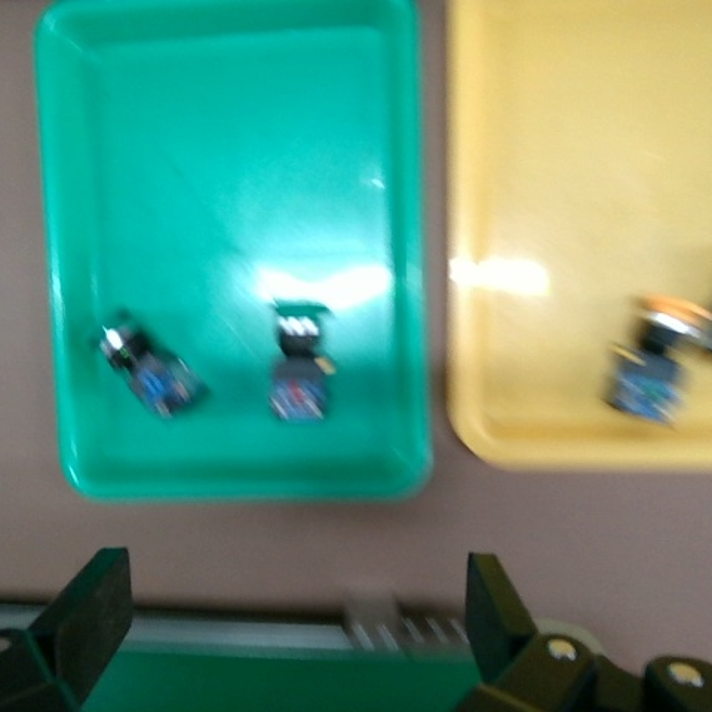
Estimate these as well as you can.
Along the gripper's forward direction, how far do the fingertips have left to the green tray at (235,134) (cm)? Looks like 25.6 cm.
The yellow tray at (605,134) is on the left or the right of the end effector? Hmm, right.
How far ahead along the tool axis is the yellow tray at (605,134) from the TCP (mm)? Approximately 237 mm.
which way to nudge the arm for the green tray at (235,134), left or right My answer: left.
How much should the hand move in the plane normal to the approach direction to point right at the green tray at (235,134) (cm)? You'd move 6.1 cm left and 18.7 cm up.
